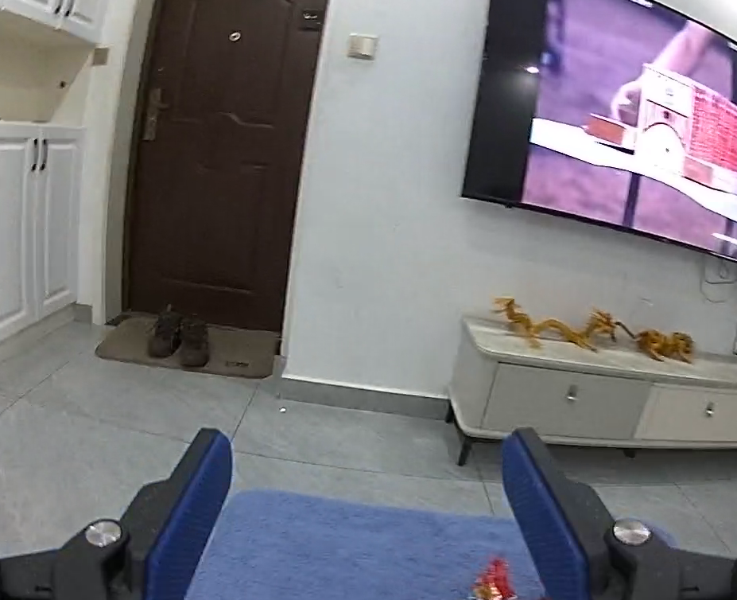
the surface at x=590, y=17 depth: 1.32 m
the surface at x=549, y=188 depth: 1.48 m
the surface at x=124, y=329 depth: 2.06 m
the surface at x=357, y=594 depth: 0.42 m
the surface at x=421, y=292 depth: 1.65 m
